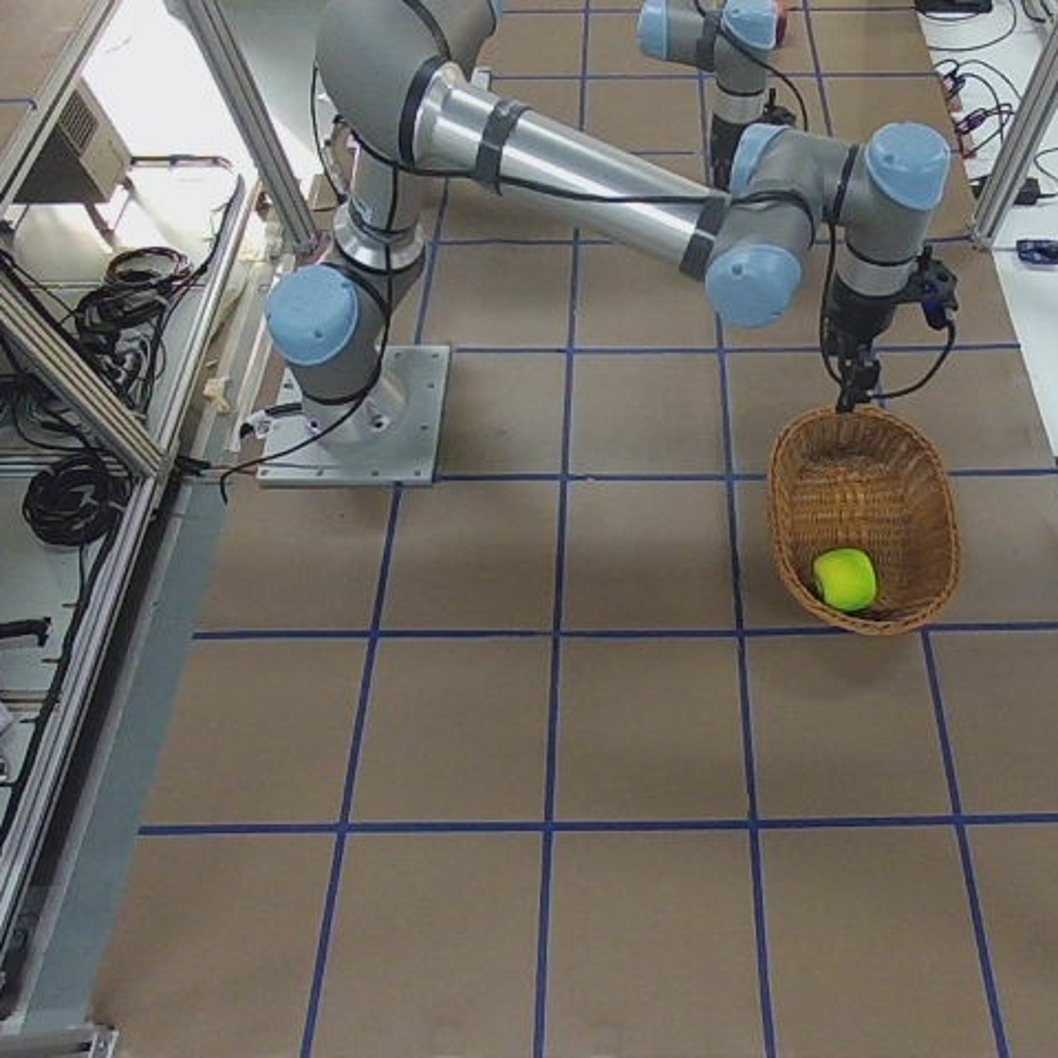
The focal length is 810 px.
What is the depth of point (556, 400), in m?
1.257
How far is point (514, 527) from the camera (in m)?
1.145
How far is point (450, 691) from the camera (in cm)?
103.0
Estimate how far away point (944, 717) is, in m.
1.005
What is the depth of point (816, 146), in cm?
75.6
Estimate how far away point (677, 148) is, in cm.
155.5
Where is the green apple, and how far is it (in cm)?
(845, 578), 100.0 cm
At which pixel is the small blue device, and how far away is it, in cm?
(1030, 250), 149.7 cm
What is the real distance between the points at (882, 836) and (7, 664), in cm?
180.7
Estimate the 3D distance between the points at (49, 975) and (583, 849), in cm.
136.5
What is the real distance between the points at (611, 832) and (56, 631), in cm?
149.6
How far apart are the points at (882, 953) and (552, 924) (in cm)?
36.0
